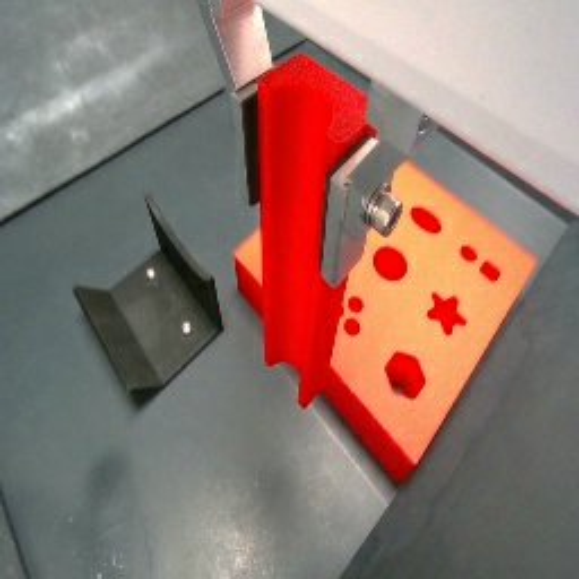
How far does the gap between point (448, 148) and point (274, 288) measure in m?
0.46

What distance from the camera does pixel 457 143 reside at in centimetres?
53.4

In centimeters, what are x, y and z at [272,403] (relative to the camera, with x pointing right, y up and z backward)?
(-1.0, -8.6, -35.2)

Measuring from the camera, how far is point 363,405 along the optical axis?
302 millimetres

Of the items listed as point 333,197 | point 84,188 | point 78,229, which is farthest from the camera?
point 84,188

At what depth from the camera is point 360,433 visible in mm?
329

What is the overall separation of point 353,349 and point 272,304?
0.15 meters

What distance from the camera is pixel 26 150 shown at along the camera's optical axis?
46.2 cm

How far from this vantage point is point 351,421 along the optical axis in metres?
0.33

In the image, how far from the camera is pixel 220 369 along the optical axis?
36.9 centimetres

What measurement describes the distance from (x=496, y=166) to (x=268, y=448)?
1.441 ft

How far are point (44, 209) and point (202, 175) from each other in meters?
0.21

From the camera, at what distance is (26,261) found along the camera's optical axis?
1.414 feet

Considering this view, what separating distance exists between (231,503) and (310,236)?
23.0cm

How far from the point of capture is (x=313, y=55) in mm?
648

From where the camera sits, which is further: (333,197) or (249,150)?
(249,150)

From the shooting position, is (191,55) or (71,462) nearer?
(71,462)

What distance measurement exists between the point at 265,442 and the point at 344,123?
0.870ft

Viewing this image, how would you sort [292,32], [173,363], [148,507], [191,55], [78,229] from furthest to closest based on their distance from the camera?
1. [292,32]
2. [191,55]
3. [78,229]
4. [173,363]
5. [148,507]

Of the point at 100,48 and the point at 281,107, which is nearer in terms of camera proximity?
the point at 281,107

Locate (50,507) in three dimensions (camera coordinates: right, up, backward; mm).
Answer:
(-205, -145, -309)

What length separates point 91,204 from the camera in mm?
475

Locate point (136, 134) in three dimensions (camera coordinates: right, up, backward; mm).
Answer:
(-219, 174, -526)
